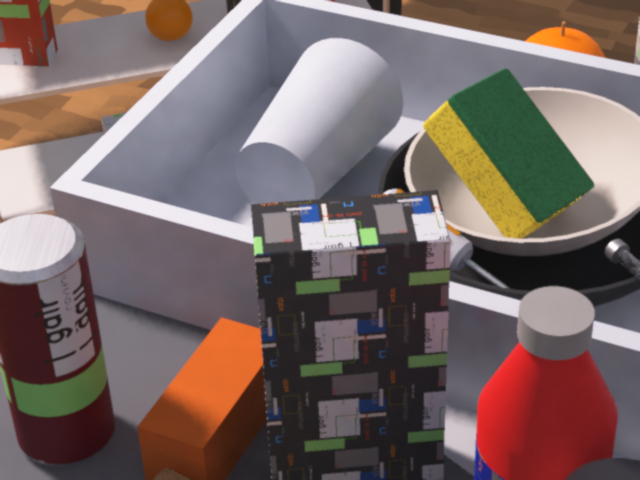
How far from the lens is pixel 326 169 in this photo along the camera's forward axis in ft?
2.918

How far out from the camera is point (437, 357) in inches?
26.95

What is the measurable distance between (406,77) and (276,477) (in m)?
0.362

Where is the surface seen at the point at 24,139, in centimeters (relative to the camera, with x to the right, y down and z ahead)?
(-42.7, -14.5, 208.8)

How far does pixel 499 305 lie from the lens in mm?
745

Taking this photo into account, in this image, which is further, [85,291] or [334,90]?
[334,90]

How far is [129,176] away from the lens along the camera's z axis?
894 mm

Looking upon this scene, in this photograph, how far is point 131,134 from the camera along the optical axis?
0.884m

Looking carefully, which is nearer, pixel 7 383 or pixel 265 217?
pixel 265 217

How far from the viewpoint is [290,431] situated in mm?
707

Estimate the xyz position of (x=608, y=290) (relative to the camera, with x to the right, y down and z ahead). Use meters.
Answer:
(0.158, 0.028, 0.792)

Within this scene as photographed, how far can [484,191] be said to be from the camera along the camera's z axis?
84.5 centimetres

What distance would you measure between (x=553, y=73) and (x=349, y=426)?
1.097ft

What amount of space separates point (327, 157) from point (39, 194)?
114.6 cm

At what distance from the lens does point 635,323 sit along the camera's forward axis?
838mm

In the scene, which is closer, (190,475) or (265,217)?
(265,217)

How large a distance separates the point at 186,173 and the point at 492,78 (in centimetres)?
22.4
